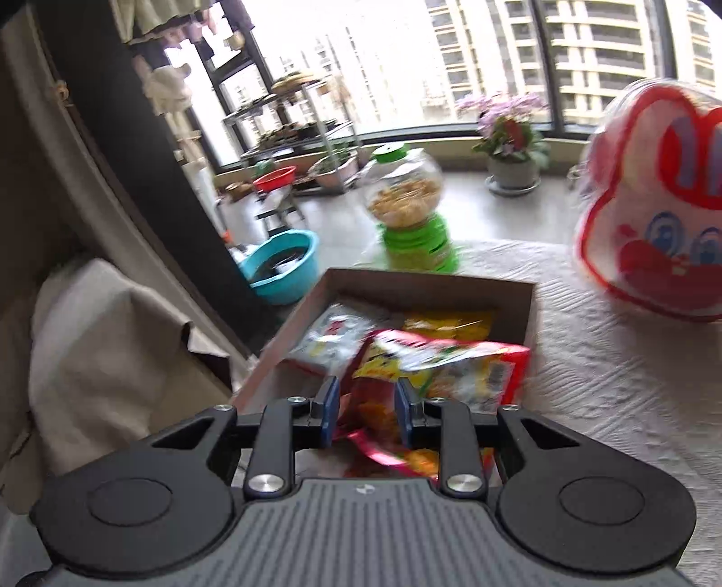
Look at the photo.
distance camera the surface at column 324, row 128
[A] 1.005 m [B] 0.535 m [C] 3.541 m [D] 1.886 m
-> [D]
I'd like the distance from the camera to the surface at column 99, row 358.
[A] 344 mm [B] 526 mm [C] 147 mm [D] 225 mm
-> [A]
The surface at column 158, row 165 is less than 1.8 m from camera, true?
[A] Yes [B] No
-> [A]
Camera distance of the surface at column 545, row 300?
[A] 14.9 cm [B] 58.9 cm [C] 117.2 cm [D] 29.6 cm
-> [D]
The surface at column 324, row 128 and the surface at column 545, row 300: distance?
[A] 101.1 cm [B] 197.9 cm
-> [B]
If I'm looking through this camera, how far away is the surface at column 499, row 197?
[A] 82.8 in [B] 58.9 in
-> [B]
